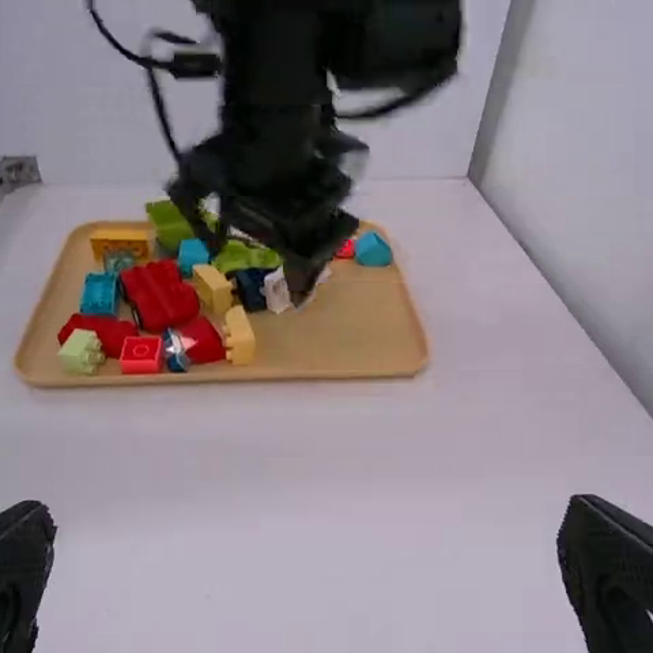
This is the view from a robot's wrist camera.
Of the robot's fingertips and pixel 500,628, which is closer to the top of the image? the robot's fingertips
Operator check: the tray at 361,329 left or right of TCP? right
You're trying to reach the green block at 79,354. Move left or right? left
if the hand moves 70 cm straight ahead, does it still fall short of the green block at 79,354 no
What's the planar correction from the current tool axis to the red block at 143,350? 146 mm to the left / 147 mm down
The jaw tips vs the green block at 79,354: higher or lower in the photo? lower
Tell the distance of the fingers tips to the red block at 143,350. 403 mm
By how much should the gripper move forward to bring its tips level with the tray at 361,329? 415 mm
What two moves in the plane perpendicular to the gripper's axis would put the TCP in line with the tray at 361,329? 52 mm to the right / 159 mm down
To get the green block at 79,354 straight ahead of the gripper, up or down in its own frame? down
